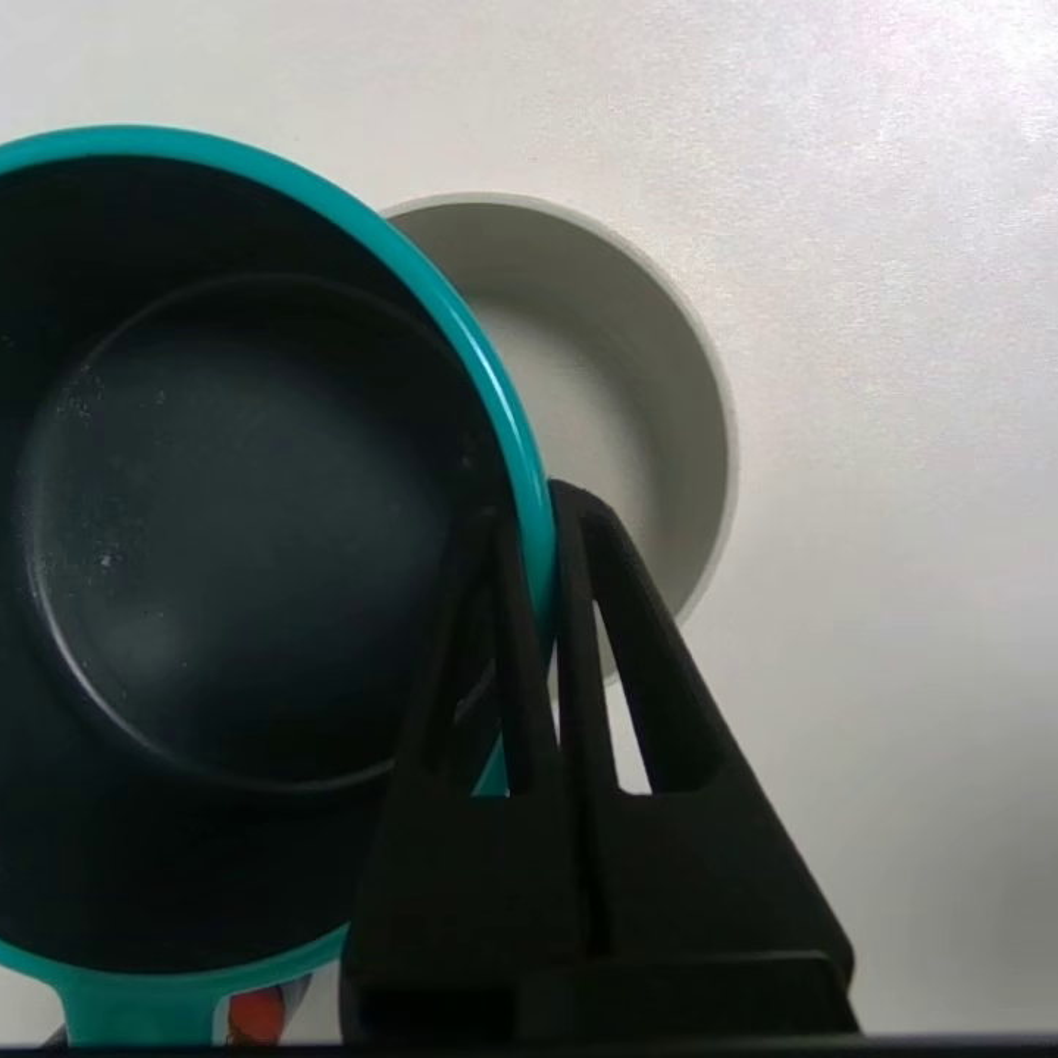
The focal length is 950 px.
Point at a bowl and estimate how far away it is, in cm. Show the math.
Pixel: (632, 382)
Edges: (496, 194), (719, 552)
Span in the image = sqrt((719 - 496)^2 + (552 - 194)^2) = 422 px
Real span ≈ 10.3 cm
Depth = focal length * real span / span in the image = 950 * 10.3 / 422 = 23.2 cm
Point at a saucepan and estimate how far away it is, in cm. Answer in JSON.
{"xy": [134, 545], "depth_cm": 18.0}
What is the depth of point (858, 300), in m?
0.23
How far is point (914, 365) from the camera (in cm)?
23.5
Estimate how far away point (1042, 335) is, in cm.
22.8
